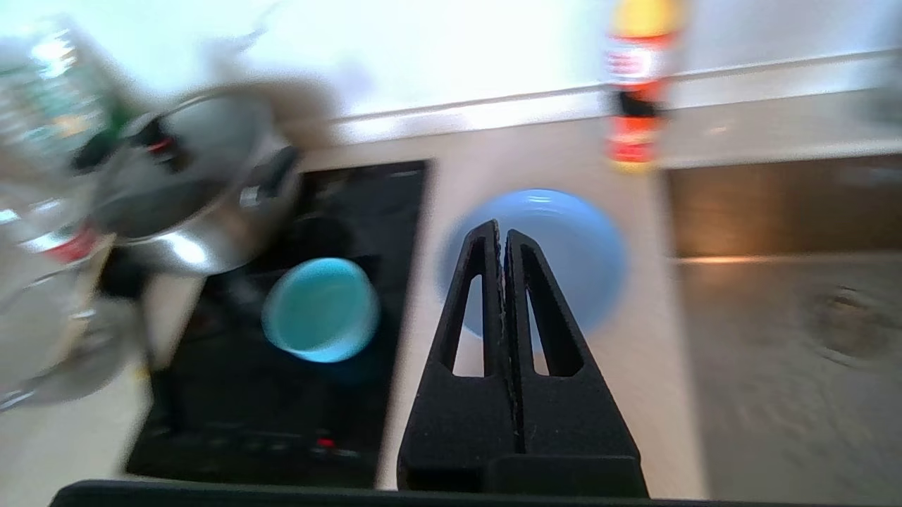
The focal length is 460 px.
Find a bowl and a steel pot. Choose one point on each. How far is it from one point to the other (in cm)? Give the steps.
Bowl: at (320, 310), depth ≈ 54.4 cm
Steel pot: at (198, 191), depth ≈ 57.4 cm
Offset in the image plane ≈ 22.0 cm
Depth offset = 57.4 - 54.4 = 3.0 cm
Distance = √(offset in the image plane² + depth offset²) = √(22.0² + 3.0²) = 22.2 cm
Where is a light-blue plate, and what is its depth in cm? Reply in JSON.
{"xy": [571, 239], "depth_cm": 52.9}
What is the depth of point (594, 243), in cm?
51.5
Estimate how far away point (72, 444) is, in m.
0.543
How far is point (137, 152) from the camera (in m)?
0.612
